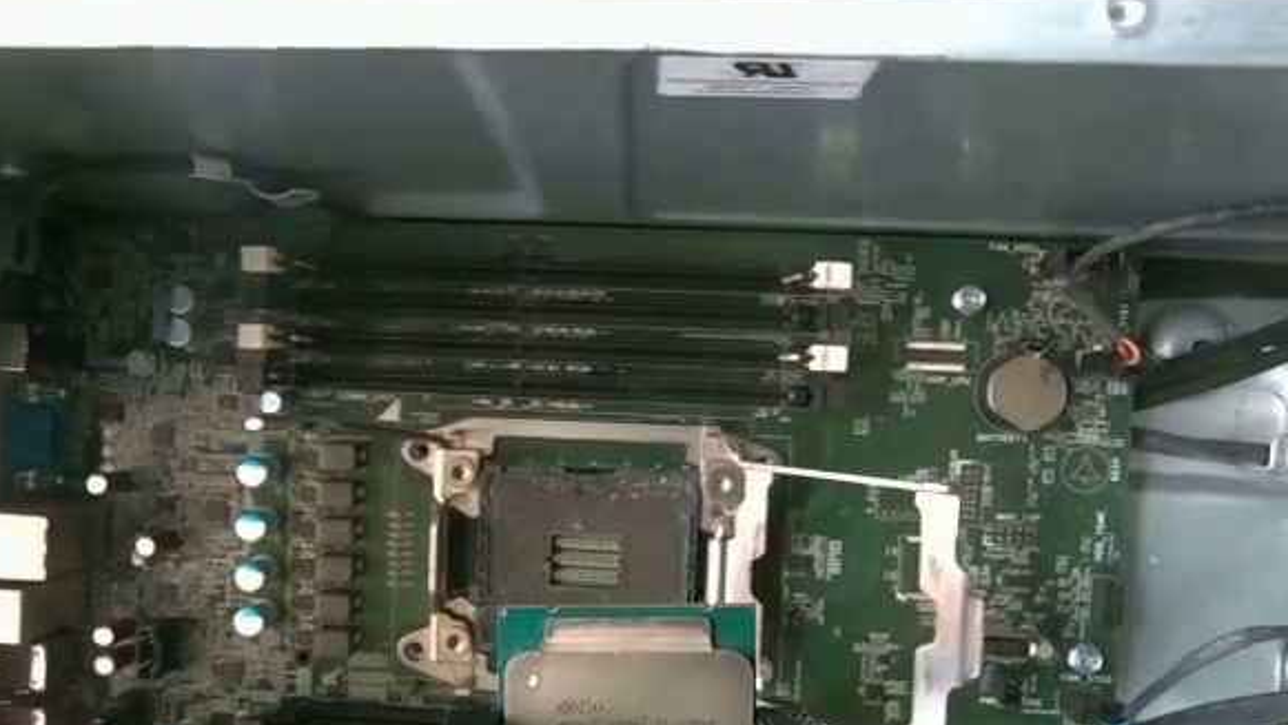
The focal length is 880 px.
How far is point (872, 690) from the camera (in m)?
0.24
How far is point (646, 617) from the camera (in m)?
0.15
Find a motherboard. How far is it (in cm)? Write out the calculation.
Position in the image: (364, 440)
Edge pixels: (111, 547), (1124, 525)
Span in the image = √((1124 − 111)² + (547 − 525)²) = 1013 px
Physical span ≈ 28.3 cm
Depth = focal length × physical span ÷ span in the image = 880 × 28.3 ÷ 1013 = 24.6 cm
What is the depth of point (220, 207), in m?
0.24
